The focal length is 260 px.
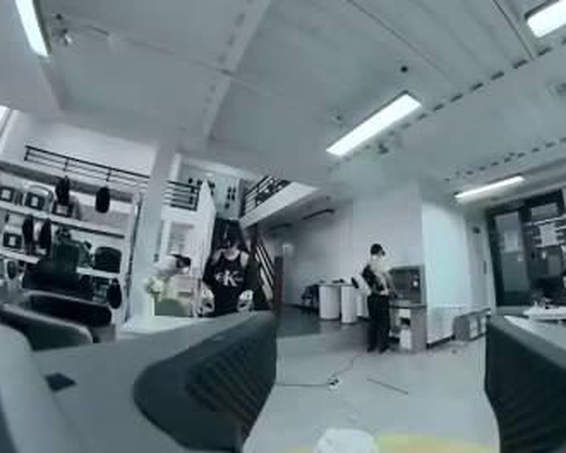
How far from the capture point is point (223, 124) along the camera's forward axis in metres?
3.291

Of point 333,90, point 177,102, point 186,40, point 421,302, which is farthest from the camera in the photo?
point 421,302

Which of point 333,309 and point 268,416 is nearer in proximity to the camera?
point 268,416

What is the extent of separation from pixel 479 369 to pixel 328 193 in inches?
147.80

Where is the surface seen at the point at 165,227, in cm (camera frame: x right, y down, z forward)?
(-353.8, 7.7, 811.4)

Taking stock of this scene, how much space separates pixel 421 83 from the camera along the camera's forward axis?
1.949 meters

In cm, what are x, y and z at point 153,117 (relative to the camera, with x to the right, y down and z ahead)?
(-176.9, -133.9, 331.0)

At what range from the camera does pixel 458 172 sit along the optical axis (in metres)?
3.647

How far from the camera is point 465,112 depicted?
6.509ft

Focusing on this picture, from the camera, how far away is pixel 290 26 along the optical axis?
168.9cm

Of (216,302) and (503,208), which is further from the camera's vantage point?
(503,208)

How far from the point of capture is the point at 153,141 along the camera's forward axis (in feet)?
11.274

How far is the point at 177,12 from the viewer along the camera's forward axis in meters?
1.704

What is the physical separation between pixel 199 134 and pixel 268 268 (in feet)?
10.853

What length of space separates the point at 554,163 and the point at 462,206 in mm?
1966

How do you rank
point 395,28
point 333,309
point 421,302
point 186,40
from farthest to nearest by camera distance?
point 333,309, point 421,302, point 186,40, point 395,28

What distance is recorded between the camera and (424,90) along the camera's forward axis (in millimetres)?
2026

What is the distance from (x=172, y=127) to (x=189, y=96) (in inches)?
30.56

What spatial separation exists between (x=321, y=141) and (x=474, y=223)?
12.124 ft

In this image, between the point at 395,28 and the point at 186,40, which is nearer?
the point at 395,28

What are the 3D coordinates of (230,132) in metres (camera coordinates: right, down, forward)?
(-0.741, -1.218, 3.472)

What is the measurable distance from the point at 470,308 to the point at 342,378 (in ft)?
9.713

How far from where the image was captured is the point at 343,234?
5.411 m
